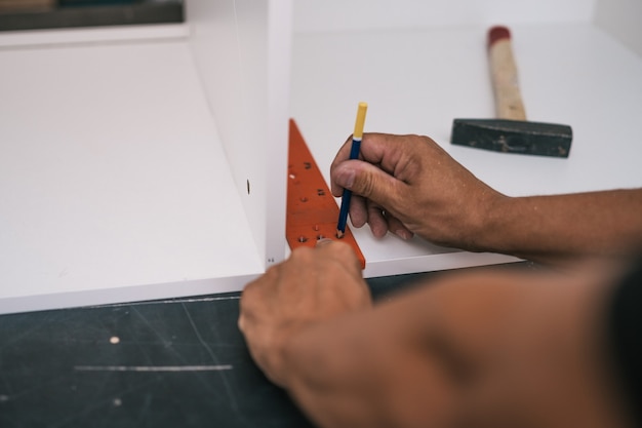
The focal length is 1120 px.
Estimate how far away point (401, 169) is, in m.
1.120
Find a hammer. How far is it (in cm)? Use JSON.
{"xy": [510, 112], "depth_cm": 138.2}
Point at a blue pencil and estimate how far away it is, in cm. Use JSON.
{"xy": [352, 156], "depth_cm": 112.0}
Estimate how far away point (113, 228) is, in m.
1.151
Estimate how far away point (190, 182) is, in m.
1.231
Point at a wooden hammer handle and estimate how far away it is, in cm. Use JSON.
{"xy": [505, 75], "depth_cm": 147.0}
